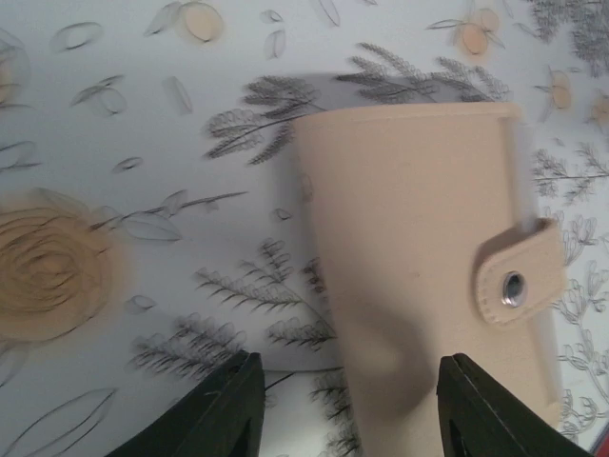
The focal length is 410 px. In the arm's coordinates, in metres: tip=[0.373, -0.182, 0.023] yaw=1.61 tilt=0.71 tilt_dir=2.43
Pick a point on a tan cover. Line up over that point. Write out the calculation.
Tan cover: at (408, 164)
Going straight down, the gripper lands at: (336, 368)
Gap right in the image ≈ 0.014 m
Gap up in the image ≈ 0.049 m
Image right, in the arm's axes = (cos(yaw), sin(yaw)) = (cos(1.61), sin(1.61)) = (-0.039, 0.999)
Image up, in the arm's axes = (-sin(yaw), cos(yaw)) = (-0.999, -0.039)
Move = gap right × image right + gap up × image up = 0.014 × (-0.039, 0.999) + 0.049 × (-0.999, -0.039) = (-0.049, 0.012) m
Goal = tip + move = (0.373, -0.182) + (-0.049, 0.012) = (0.324, -0.170) m
Length of the move = √((-0.049)² + 0.012²) = 0.050 m
Already lined up (within 0.02 m)? 0.050 ≥ 0.02, so no
